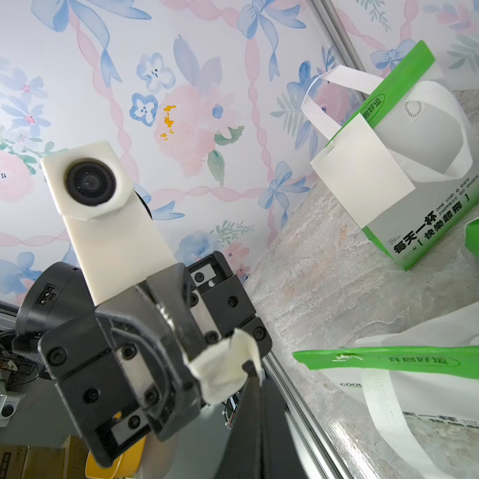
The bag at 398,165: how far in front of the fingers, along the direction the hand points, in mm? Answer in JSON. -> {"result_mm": 315}
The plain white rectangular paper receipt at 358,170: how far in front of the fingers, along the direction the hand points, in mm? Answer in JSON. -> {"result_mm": 322}
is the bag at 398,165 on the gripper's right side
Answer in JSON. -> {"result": true}
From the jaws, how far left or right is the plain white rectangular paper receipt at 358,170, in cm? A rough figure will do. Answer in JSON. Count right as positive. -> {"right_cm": 13}
